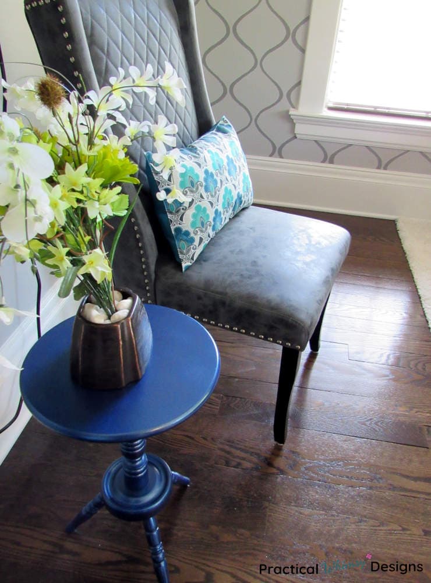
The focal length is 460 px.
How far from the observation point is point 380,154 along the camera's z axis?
2.29 metres

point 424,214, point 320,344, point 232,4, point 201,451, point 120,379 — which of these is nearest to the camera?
point 120,379

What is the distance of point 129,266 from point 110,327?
46 centimetres

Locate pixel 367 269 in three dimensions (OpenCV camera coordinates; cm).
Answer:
(68, -10, 206)

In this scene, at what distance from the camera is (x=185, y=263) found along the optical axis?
1199mm

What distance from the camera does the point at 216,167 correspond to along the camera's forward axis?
1.25 meters

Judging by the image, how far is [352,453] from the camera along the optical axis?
131 centimetres

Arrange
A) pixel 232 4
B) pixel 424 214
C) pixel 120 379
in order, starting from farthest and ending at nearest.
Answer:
pixel 424 214 → pixel 232 4 → pixel 120 379

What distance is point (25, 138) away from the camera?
23.3 inches

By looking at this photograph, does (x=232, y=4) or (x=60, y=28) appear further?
(x=232, y=4)

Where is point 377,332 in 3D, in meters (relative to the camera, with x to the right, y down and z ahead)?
(0.61, 0.15, 1.74)

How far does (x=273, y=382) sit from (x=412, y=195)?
4.66 feet

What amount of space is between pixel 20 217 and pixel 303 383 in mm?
1185

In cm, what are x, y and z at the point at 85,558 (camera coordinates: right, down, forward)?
(-30, 62, 107)

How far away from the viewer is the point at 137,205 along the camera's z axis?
1114mm

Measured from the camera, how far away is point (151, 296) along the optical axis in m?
1.24

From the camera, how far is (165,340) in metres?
0.95

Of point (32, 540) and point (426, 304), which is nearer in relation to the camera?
point (32, 540)

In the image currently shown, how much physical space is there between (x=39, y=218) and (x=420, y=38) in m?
2.16

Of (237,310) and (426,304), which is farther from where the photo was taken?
(426,304)

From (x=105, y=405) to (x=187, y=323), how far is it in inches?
10.6

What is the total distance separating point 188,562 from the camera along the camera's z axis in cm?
107

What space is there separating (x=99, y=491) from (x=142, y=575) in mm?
229
